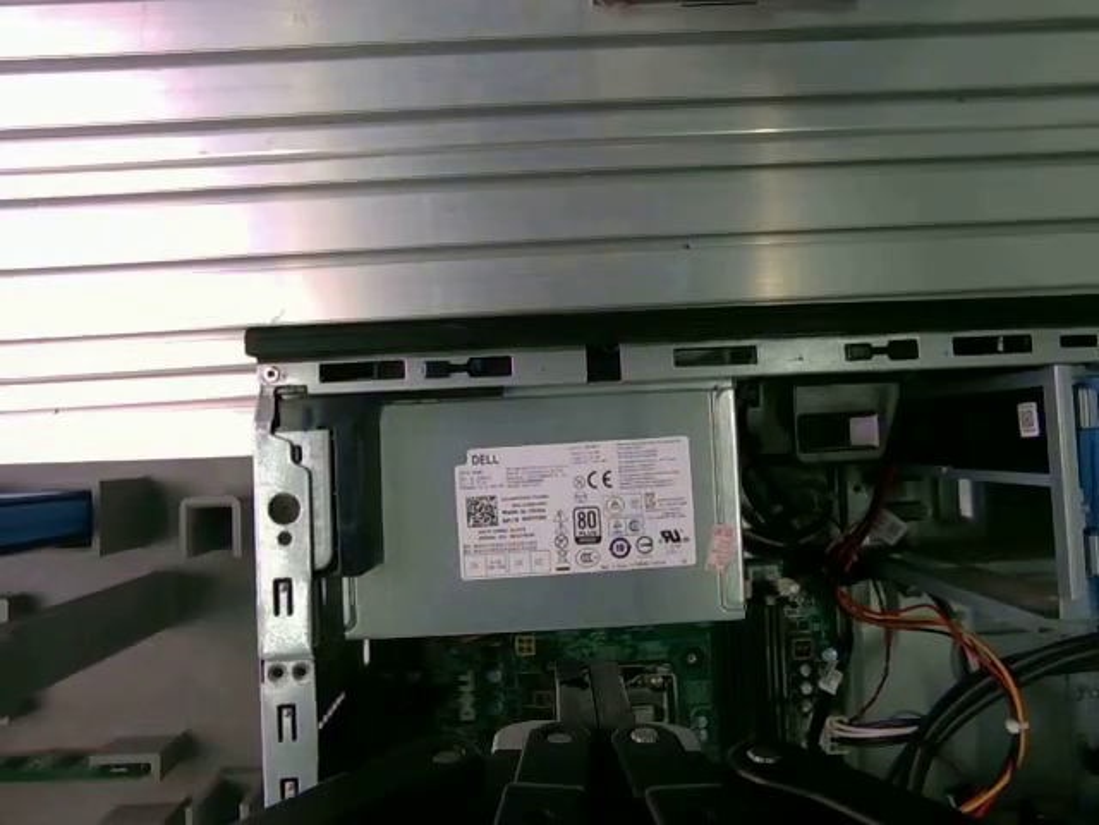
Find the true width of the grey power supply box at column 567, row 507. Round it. 8 cm
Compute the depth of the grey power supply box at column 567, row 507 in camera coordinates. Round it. 22 cm
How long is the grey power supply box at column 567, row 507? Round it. 12 cm
